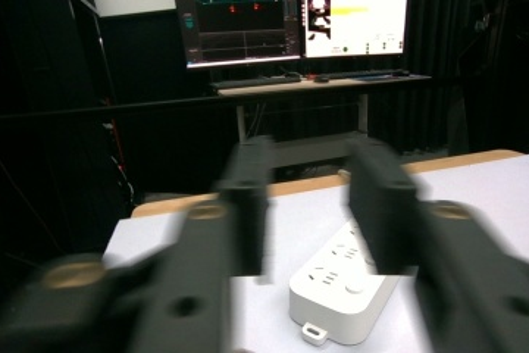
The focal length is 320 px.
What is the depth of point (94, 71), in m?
1.81
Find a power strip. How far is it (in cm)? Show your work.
Position in the image: (343, 283)
Opposite edges: (311, 259), (374, 323)
Span in the image = √((374 − 311)² + (323 − 259)²) = 90 px
Physical span ≈ 7.5 cm
Distance from the camera = focal length × physical span / span in the image = 320 × 7.5 / 90 = 26.7 cm
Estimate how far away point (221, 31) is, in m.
1.63
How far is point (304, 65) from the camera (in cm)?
201.5
